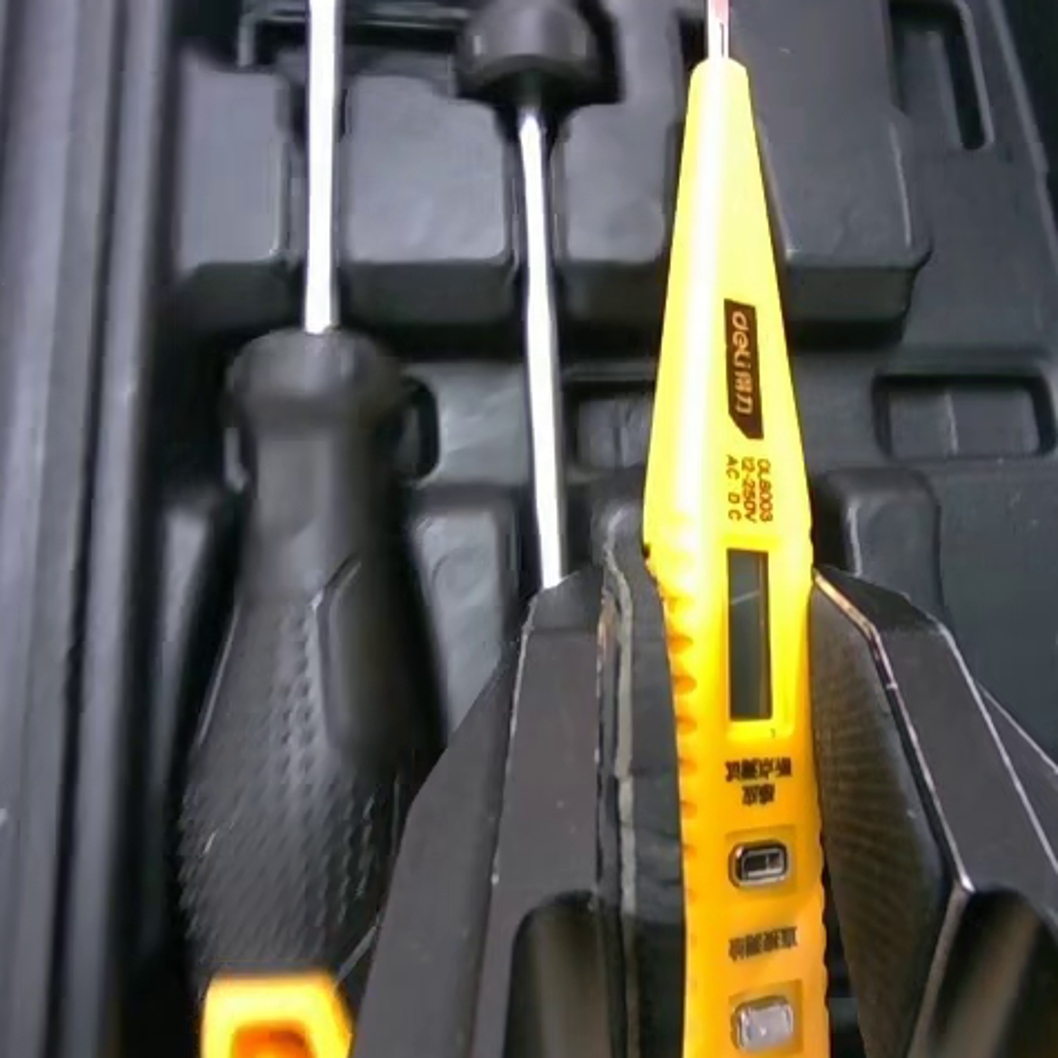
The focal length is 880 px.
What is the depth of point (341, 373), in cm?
10.9
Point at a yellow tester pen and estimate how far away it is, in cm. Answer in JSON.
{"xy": [729, 500], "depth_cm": 9.5}
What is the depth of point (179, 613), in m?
0.099
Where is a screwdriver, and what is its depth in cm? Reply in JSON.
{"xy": [524, 50], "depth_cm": 11.8}
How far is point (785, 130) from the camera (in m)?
0.126
